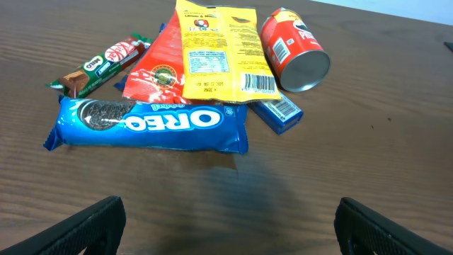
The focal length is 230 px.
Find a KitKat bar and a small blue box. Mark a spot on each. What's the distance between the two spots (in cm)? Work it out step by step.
KitKat bar: pixel (102, 65), depth ≈ 27.4 cm
Small blue box: pixel (279, 112), depth ≈ 26.5 cm
Offset in the image plane ≈ 21.7 cm
Depth offset = 27.4 - 26.5 = 0.9 cm
Total distance = √(offset in the image plane² + depth offset²) = √(21.7² + 0.9²) = 21.7 cm
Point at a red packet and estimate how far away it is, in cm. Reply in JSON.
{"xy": [153, 71], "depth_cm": 26.0}
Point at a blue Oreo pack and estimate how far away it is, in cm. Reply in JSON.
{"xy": [153, 122], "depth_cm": 21.2}
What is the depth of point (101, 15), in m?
0.38
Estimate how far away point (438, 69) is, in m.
0.43
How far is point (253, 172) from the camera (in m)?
0.24
